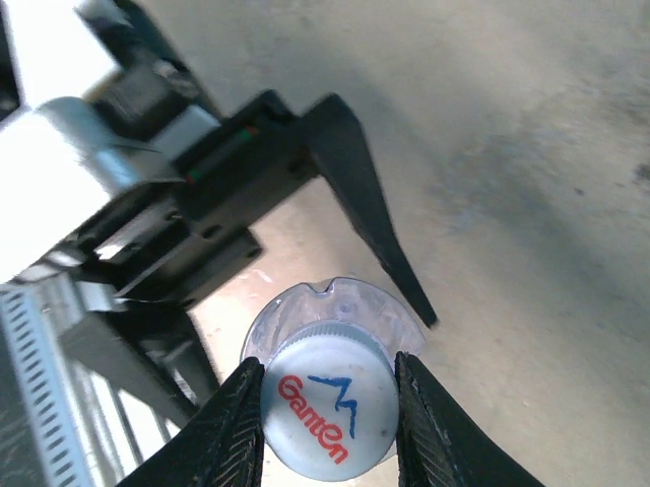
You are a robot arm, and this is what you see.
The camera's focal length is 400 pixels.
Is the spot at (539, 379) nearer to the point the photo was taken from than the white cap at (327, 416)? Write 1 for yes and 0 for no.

0

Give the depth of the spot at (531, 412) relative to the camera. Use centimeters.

27.0 centimeters.

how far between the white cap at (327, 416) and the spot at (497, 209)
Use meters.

0.271 meters.

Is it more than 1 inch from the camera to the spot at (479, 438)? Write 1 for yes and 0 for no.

1

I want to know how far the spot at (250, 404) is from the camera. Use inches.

3.0 inches.

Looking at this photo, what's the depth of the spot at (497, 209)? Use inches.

12.3 inches.

